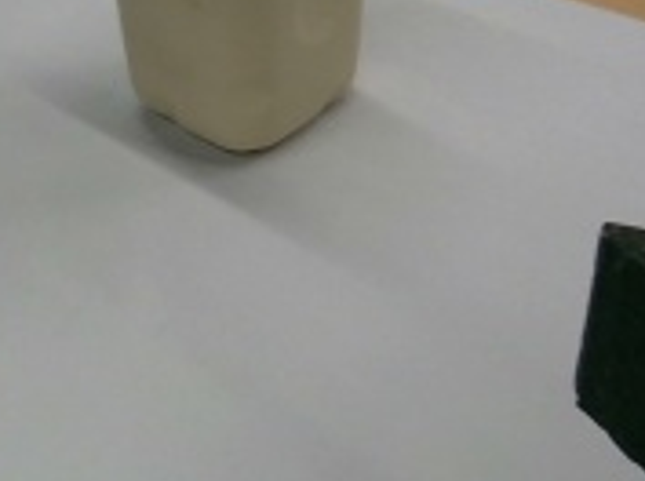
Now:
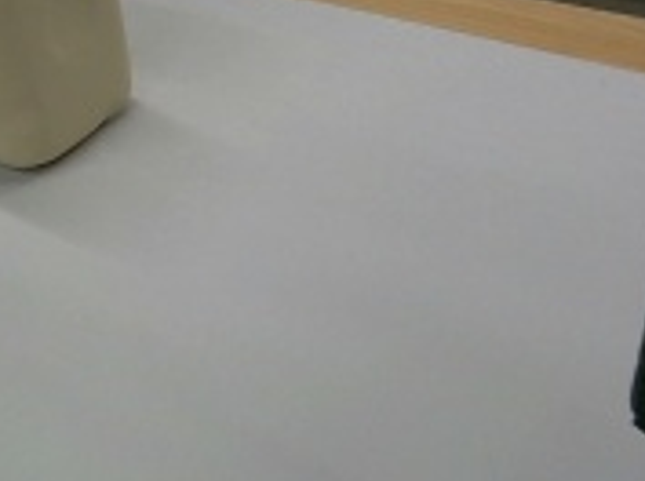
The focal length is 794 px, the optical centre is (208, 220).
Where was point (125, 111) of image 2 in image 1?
[344, 98]
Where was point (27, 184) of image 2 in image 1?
[239, 168]
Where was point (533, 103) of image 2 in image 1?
out of view
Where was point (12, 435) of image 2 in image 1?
[246, 461]
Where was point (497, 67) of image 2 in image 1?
out of view
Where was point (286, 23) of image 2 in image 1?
[516, 15]
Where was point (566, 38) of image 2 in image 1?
out of view
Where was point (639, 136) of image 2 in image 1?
out of view
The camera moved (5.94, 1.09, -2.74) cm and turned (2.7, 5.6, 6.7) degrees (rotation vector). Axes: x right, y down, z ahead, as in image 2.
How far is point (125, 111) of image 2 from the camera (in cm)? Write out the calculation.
In image 1: (344, 98)
Lens distortion: small
Corrected for the turn = (344, 98) rotated by (-2.7, -5.6, -6.7) degrees = (252, 127)
Parallax in x = 252 - 125 = 127 px
Pixels from centre = 252 - 208 = 44 px
Depth = (focal length × move right - pixels from centre × move ahead) / parallax = (794 × 5.94 - 44 × (-2.74)) / 127 = (4716.36 - (-120.56)) / 127 = 4836.92 / 127 = 38.1 cm
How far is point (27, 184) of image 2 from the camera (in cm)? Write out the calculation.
In image 1: (239, 168)
Lens distortion: small
Corrected for the turn = (239, 168) rotated by (-2.7, -5.6, -6.7) degrees = (157, 207)
Parallax in x = 157 - 27 = 130 px
Pixels from centre = 157 - 208 = -51 px
Depth = (focal length × move right - pixels from centre × move ahead) / parallax = (794 × 5.94 - (-51) × (-2.74)) / 130 = (4716.36 - 139.74) / 130 = 4576.62 / 130 = 35.2 cm
